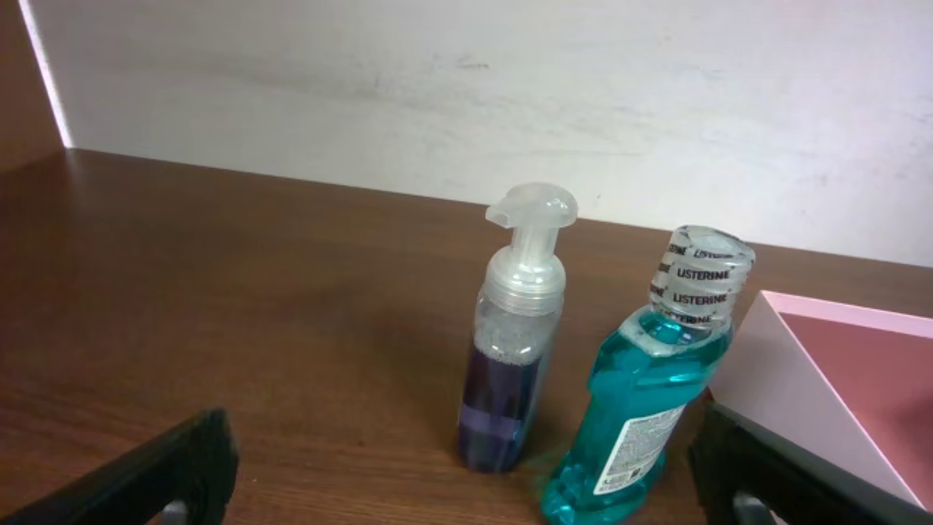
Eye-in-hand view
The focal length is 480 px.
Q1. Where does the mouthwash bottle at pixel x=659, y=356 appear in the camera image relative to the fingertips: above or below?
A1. above

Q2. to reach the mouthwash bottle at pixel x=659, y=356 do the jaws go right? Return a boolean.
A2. true

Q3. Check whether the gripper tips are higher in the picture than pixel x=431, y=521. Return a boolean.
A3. true

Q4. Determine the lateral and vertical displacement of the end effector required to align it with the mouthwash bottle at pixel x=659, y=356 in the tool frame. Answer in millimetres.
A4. right by 79 mm, then down by 47 mm

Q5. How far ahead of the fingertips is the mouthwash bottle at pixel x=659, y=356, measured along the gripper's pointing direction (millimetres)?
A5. about 86 mm

